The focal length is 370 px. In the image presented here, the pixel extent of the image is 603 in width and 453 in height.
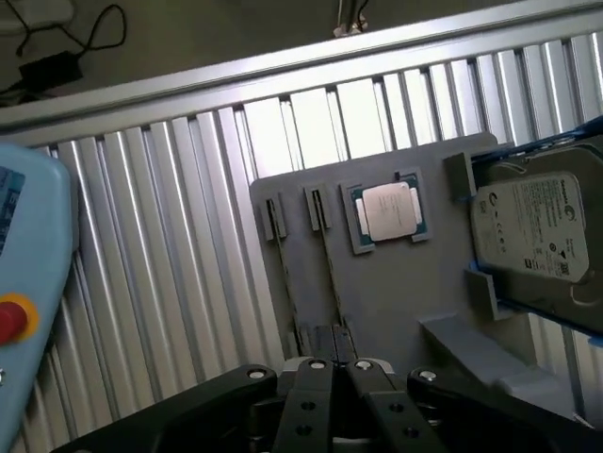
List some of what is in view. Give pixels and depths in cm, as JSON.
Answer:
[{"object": "processor", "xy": [387, 211], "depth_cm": 29.1}, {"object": "hard drive", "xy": [532, 237], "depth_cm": 22.4}, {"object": "ram", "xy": [330, 269], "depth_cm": 30.3}]

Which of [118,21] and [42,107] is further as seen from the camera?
[118,21]

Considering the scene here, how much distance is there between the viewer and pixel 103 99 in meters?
0.308

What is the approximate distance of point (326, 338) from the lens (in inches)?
5.51

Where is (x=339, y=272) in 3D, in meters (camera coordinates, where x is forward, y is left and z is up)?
(0.308, -0.032, -0.034)

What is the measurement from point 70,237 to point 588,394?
450 millimetres

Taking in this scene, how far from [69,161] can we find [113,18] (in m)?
1.122

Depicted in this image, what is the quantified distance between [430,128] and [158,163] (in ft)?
0.763

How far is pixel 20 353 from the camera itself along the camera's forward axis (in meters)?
0.285

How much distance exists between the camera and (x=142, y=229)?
0.317 metres

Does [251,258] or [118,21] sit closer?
[251,258]

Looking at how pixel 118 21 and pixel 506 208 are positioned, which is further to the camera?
pixel 118 21

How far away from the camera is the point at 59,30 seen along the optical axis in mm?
1167

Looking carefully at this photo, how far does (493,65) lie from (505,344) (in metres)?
0.235

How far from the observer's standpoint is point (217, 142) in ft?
1.031

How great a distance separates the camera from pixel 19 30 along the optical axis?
116.4 centimetres

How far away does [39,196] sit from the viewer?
277 mm

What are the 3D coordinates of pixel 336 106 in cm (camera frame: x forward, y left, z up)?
(31.4, -3.1, 10.6)
